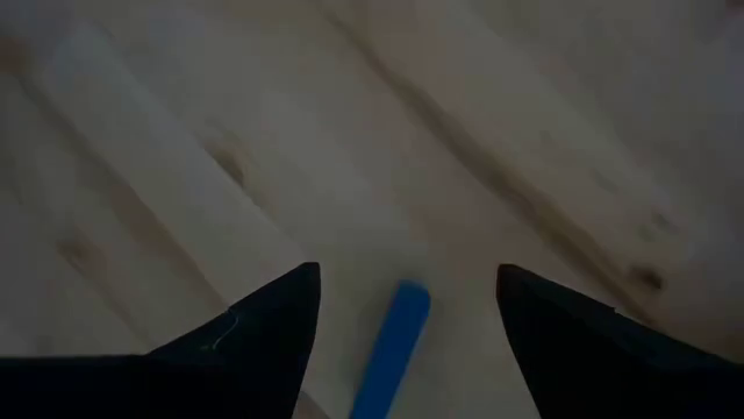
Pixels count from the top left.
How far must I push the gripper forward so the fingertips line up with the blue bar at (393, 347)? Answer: 44 mm
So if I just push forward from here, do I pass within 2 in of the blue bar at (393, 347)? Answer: nope
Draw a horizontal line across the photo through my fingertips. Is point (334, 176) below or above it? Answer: above
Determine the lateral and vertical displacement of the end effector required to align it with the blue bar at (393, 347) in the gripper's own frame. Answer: 2 mm to the left, 64 mm down
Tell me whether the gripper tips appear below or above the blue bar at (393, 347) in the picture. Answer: above
